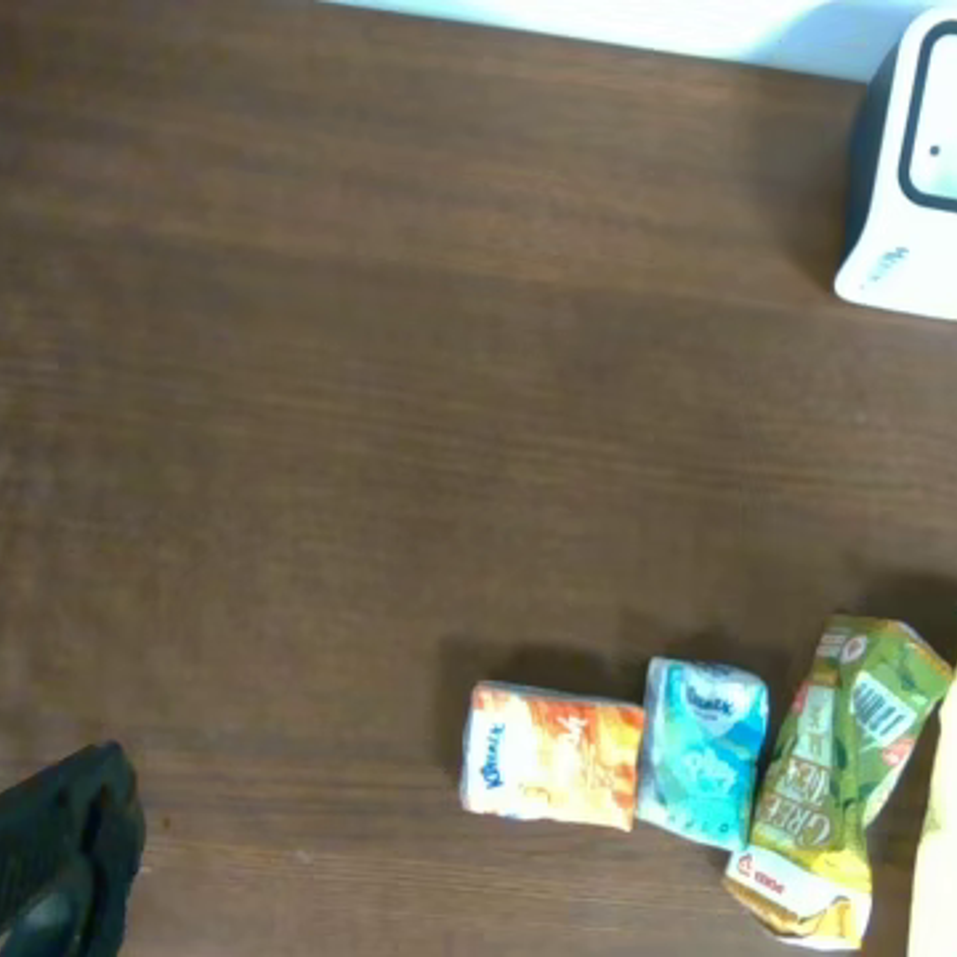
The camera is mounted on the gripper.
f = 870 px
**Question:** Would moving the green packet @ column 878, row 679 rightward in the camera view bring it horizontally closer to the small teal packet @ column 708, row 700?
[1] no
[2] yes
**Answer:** 1

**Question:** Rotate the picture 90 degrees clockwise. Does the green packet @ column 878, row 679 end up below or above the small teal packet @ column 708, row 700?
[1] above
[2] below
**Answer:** 2

